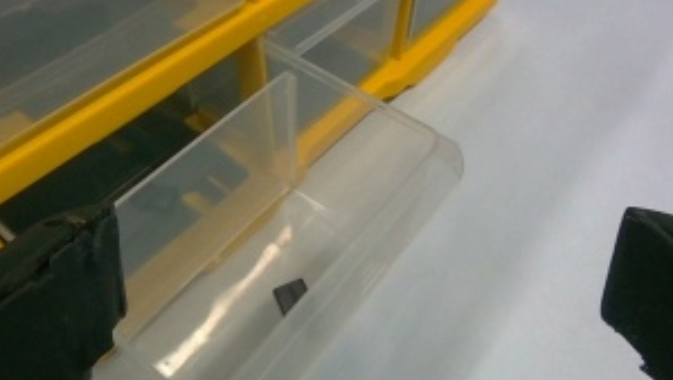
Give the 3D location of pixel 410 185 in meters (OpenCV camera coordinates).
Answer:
(0.023, -0.001, 0.157)

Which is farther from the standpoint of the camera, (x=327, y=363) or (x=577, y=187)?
(x=577, y=187)

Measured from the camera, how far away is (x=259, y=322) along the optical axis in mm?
232

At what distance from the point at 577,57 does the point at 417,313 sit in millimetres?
249

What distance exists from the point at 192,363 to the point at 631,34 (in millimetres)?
396

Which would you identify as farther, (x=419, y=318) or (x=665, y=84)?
(x=665, y=84)

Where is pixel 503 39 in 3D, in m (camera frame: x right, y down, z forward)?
(0.127, -0.115, 0.381)

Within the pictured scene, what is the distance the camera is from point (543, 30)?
38.9cm

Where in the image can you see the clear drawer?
(291, 273)

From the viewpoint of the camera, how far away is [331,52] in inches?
9.91

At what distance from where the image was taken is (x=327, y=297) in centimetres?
13.1

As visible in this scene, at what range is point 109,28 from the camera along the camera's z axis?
14.3cm

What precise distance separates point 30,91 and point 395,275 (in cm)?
18.1

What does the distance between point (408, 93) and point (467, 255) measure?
0.129m

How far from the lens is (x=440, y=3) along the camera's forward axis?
330mm

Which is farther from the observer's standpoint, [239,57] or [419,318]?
[419,318]

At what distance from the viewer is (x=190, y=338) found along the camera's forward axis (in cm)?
22.5

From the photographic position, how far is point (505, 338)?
0.234 m
